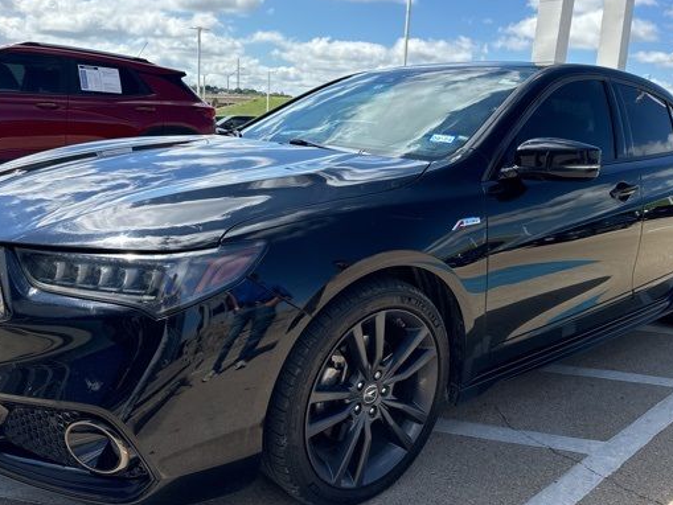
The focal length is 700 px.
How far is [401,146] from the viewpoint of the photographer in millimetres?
2929

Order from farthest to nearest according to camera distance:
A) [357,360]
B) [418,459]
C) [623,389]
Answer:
[623,389] > [418,459] > [357,360]

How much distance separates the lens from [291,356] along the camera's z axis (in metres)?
2.08

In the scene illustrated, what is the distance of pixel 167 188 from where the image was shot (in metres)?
2.30

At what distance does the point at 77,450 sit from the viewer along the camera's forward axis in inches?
77.0

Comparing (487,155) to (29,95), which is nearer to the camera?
(487,155)

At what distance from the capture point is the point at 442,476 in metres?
2.68

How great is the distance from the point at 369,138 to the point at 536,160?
76cm

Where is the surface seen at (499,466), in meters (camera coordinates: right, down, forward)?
(0.64, 0.84, 2.78)

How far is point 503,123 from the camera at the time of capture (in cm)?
286

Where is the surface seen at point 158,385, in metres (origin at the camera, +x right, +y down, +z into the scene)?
(-0.46, 0.35, 1.84)

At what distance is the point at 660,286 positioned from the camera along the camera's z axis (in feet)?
12.9

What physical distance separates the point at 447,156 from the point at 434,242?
46 centimetres

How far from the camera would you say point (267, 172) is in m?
2.45

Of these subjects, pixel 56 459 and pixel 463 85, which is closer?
pixel 56 459

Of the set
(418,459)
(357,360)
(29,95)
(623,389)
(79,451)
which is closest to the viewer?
(79,451)

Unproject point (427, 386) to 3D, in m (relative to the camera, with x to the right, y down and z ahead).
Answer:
(0.34, 0.49, 2.58)

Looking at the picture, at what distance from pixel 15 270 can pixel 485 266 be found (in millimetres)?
1606

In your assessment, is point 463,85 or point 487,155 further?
point 463,85

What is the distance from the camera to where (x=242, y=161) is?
2.66m

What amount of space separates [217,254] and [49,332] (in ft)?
1.60

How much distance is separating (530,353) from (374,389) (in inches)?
37.0

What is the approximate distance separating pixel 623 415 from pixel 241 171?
7.08ft
